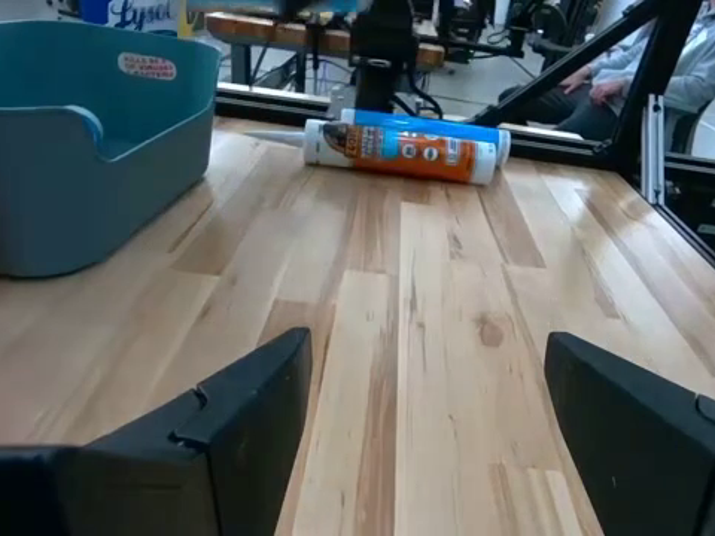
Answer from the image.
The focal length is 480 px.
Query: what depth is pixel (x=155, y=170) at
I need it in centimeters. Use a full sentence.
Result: Seen from the camera, pixel (x=155, y=170) lies at a depth of 38.8 centimetres.
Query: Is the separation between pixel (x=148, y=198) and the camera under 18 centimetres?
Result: no
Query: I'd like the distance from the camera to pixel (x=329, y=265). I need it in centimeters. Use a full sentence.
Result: Along the camera's viewing axis, pixel (x=329, y=265) is 38.8 centimetres out.
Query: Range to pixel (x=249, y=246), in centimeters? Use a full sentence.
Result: Relative to the camera, pixel (x=249, y=246) sits at a depth of 40.4 centimetres.
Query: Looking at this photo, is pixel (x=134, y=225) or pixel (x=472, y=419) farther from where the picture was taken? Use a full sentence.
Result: Of pixel (x=134, y=225) and pixel (x=472, y=419), the more distant from the viewpoint is pixel (x=134, y=225).
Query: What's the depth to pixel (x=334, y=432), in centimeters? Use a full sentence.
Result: The camera depth at pixel (x=334, y=432) is 25.2 centimetres.
